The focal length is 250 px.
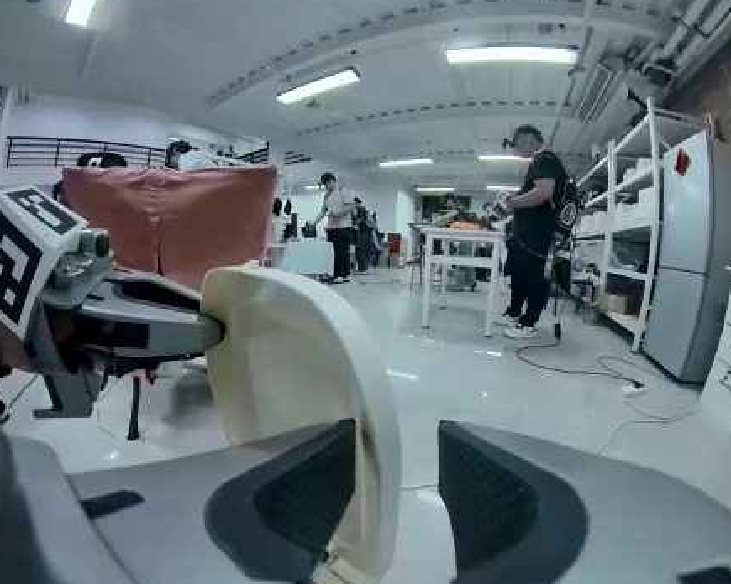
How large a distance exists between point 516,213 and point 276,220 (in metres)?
3.97

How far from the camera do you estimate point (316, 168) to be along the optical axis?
555.7 cm

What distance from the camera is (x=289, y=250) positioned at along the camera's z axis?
12.377 ft

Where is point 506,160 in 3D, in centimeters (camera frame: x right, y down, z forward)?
(291.5, -283.7, 455.8)

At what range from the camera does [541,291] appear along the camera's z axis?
5.590 ft

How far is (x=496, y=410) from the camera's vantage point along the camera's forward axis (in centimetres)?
94.9

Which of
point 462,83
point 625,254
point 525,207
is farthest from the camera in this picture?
point 462,83

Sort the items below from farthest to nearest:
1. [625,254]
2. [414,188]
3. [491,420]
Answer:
[414,188], [625,254], [491,420]

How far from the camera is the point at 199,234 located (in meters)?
0.65

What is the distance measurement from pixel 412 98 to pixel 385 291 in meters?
3.11

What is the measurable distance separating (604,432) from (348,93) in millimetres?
4756

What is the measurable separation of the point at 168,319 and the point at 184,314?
0.01 m

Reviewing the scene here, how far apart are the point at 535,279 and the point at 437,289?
2188mm

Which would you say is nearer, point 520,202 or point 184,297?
point 184,297

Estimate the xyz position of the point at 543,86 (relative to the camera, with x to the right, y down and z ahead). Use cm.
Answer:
(232.3, -285.9, 241.0)

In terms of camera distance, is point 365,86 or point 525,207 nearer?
point 525,207

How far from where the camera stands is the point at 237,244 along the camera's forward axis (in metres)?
0.77

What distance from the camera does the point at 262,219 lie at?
79.7 centimetres

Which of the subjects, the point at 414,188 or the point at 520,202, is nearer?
the point at 520,202

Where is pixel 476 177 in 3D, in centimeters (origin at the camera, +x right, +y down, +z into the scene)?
(232.5, -249.9, 488.1)

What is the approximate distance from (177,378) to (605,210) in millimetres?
4729

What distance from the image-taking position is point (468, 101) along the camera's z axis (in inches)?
129.31

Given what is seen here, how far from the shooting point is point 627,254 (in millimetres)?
2002
